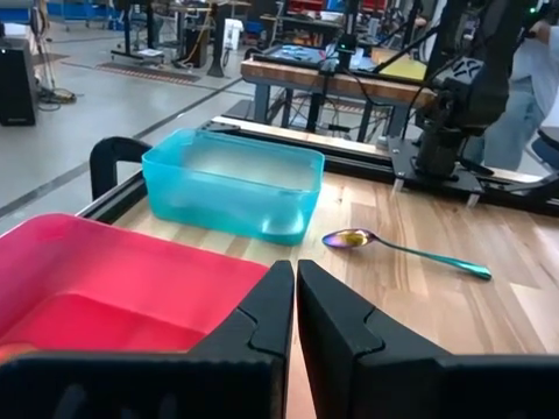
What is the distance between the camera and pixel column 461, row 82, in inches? 20 in
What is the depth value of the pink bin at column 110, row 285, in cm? 28 cm
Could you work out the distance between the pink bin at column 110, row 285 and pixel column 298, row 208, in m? 0.18 m
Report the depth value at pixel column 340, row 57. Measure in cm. 157 cm
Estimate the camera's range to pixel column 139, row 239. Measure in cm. 26 cm
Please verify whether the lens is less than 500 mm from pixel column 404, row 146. no
